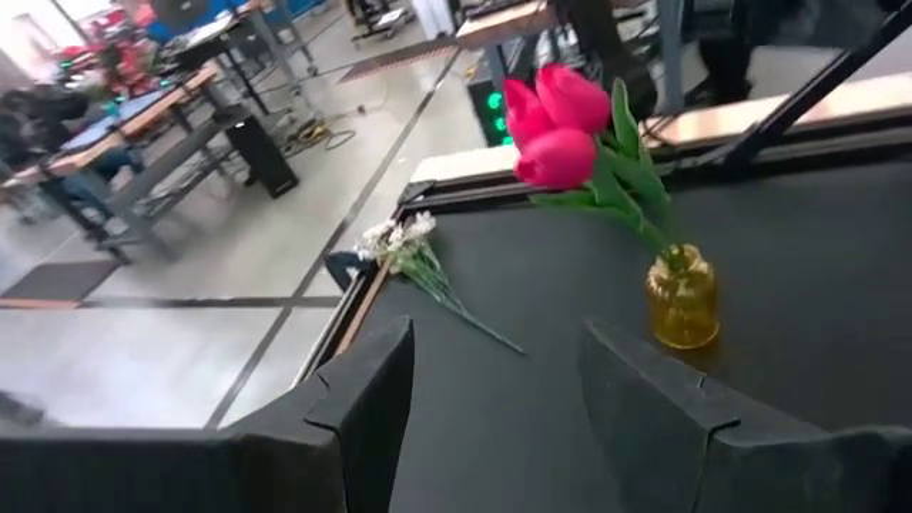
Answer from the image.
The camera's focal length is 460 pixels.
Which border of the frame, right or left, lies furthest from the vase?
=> Left
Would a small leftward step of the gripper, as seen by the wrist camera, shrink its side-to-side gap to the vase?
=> No
